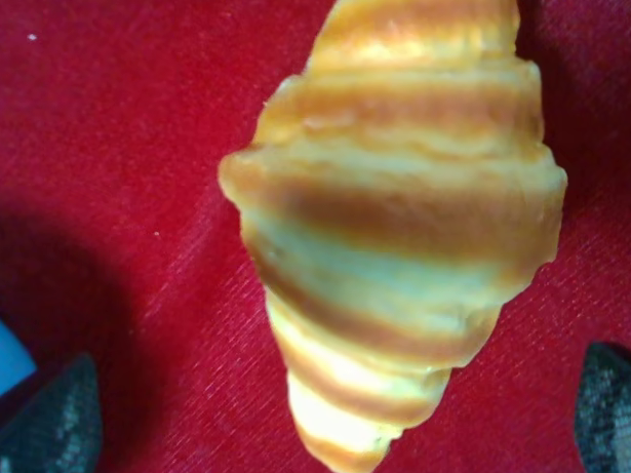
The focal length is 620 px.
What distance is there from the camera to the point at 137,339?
203mm

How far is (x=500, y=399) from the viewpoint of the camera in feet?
0.66

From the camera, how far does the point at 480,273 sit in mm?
139

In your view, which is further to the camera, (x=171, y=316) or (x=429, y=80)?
(x=171, y=316)

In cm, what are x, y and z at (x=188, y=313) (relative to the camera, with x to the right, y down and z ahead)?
(-4.0, 2.4, 19.9)

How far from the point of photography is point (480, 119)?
13.4 centimetres

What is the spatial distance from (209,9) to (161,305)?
9.0cm

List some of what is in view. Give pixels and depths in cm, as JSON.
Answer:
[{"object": "golden-brown ridged croissant", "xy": [394, 224], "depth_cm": 13.0}]

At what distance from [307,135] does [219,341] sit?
0.09 metres

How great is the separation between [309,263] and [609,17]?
103mm

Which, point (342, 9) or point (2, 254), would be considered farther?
point (2, 254)

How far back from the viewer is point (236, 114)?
176 millimetres

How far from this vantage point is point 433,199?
13.1 cm

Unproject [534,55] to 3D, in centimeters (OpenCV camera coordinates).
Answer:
(5.8, -4.8, 16.7)

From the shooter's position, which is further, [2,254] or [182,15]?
[2,254]

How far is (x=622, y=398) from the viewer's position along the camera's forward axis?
97 mm

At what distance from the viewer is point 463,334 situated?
0.15 metres

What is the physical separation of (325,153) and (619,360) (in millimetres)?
68
